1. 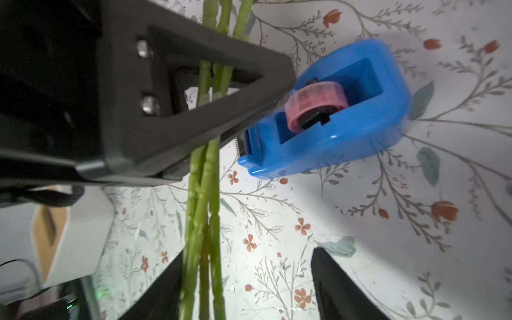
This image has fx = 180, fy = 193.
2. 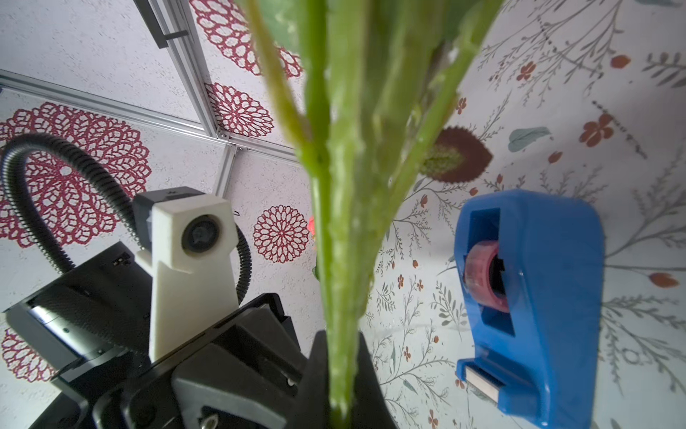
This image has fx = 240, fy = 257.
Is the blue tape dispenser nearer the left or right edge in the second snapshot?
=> right
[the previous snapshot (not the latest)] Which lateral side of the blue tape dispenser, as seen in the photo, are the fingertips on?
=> left
